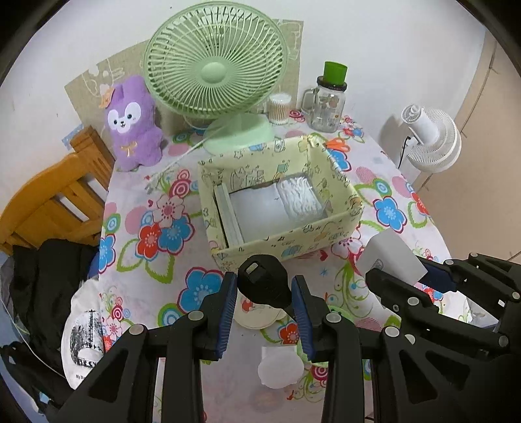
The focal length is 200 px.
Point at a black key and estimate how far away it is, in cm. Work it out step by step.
Position in the image: (263, 282)
Edges: (264, 254), (264, 304)
Size in pixels = 304 - 254 = 50 px
Real size: about 3.2 cm
Depth = focal length * real size / size in pixels = 200 * 3.2 / 50 = 12.8 cm
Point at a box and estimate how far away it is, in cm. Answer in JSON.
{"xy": [287, 242], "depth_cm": 22.6}
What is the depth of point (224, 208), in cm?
28.8
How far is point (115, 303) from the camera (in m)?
0.261
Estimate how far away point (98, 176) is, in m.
0.414
